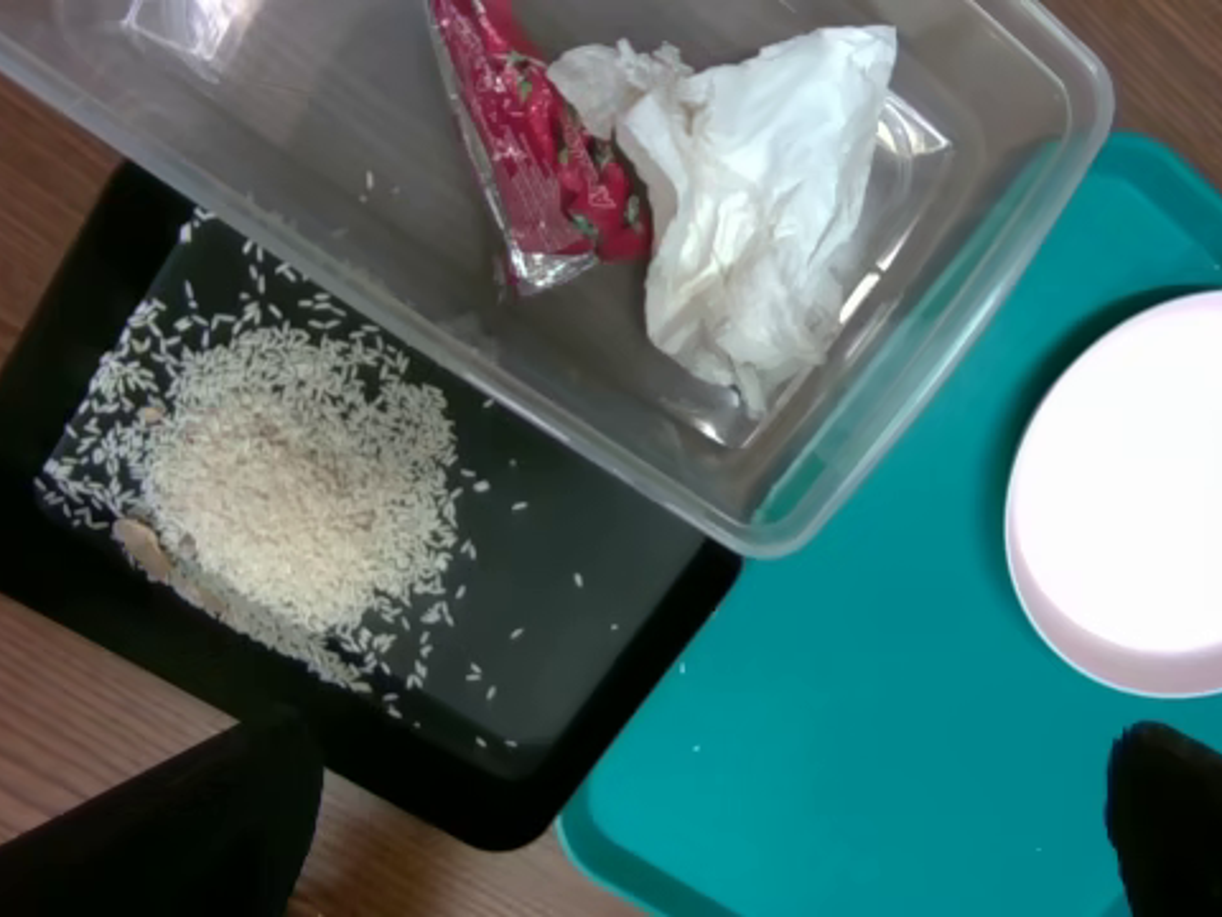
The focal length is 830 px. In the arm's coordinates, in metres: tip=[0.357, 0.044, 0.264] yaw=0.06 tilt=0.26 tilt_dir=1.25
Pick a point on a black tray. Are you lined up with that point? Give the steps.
Black tray: at (492, 798)
Spot straight below the gripper: (654, 408)
Error right in the picture ≈ -0.077 m
Error up in the picture ≈ -0.184 m
Picture right, in the arm's axes = (cos(yaw), sin(yaw)) = (cos(0.06), sin(0.06)) = (0.998, 0.060)
Picture up, in the arm's axes = (-sin(yaw), cos(yaw)) = (-0.060, 0.998)
Move = error right × picture right + error up × picture up = -0.077 × (0.998, 0.060) + (-0.184) × (-0.060, 0.998) = (-0.066, -0.188) m
Goal = tip + move = (0.357, 0.044) + (-0.066, -0.188) = (0.291, -0.144) m
Length of the move = √((-0.066)² + (-0.188)²) = 0.199 m
Lined up (within 0.02 m)? 0.199 ≥ 0.02, so no
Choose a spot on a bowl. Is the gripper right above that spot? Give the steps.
Bowl: at (1210, 459)
Spot straight below the gripper: (654, 408)
Error right in the picture ≈ 0.256 m
Error up in the picture ≈ -0.023 m
Picture right, in the arm's axes = (cos(yaw), sin(yaw)) = (cos(0.06), sin(0.06)) = (0.998, 0.060)
Picture up, in the arm's axes = (-sin(yaw), cos(yaw)) = (-0.060, 0.998)
Move = error right × picture right + error up × picture up = 0.256 × (0.998, 0.060) + (-0.023) × (-0.060, 0.998) = (0.257, -0.008) m
Goal = tip + move = (0.357, 0.044) + (0.257, -0.008) = (0.614, 0.036) m
Length of the move = √(0.257² + (-0.008)²) = 0.257 m
Lined up (within 0.02 m)? 0.257 ≥ 0.02, so no
